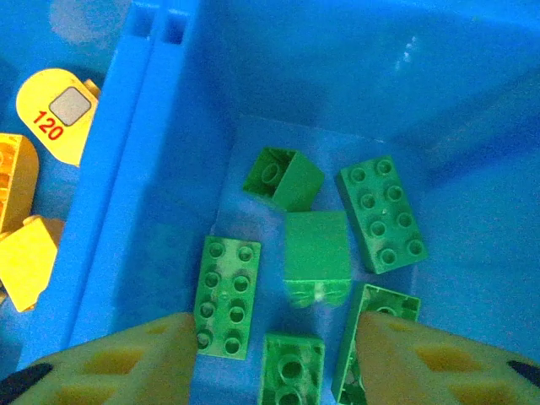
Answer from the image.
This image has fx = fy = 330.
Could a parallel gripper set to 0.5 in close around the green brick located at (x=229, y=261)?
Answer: no
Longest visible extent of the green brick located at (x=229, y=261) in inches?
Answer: 2.5 in
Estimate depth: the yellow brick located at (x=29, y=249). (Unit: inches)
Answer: 6.8 in
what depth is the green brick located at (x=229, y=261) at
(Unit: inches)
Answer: 7.2 in
